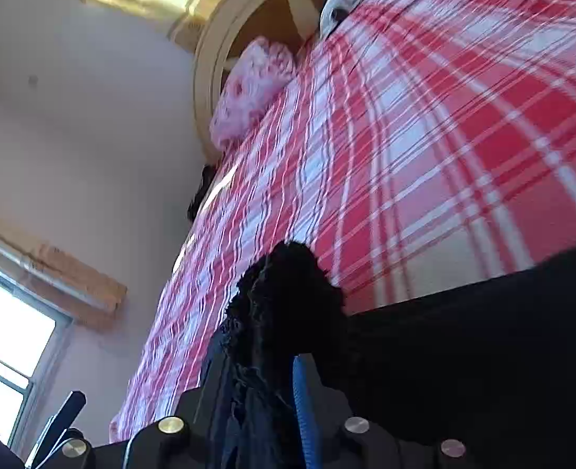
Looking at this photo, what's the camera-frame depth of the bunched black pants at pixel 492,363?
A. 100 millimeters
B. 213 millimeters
A

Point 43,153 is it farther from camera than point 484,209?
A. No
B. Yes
B

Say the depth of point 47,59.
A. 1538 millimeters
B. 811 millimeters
A

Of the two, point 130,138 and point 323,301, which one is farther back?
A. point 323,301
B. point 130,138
B

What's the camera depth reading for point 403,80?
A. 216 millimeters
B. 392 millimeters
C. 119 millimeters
B

